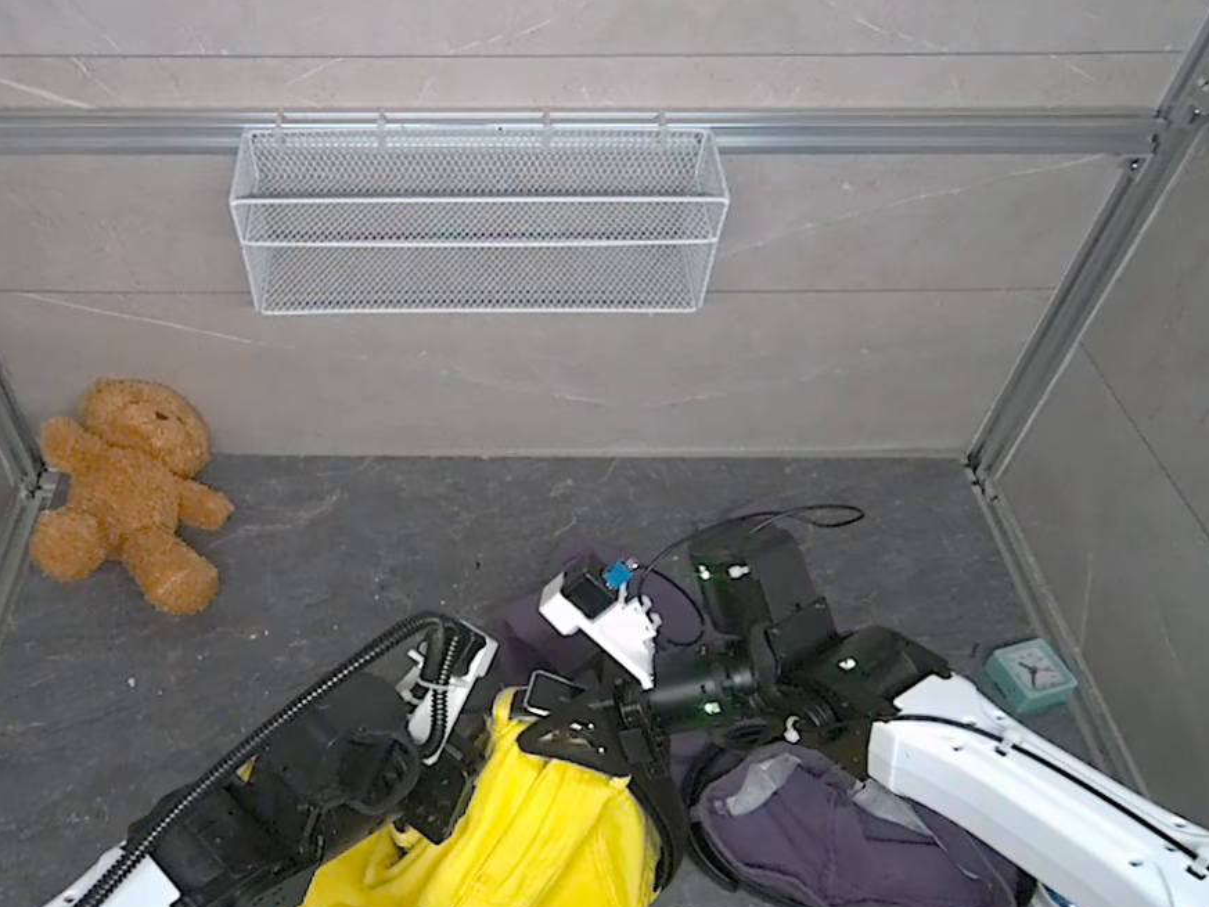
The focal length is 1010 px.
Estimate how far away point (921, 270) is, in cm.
106.7
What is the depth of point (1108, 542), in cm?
107.7
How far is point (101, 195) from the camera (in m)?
1.000
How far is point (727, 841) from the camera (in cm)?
89.5
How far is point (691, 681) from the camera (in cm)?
67.2
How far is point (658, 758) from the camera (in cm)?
67.2
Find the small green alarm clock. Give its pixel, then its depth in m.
(1028, 675), 1.012 m
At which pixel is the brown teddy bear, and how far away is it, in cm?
(126, 468), 109.7 cm
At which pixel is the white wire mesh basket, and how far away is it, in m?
(299, 222), 0.910 m
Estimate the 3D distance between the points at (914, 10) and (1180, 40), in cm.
24.2
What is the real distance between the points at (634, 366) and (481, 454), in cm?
21.4
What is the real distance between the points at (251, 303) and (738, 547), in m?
0.544
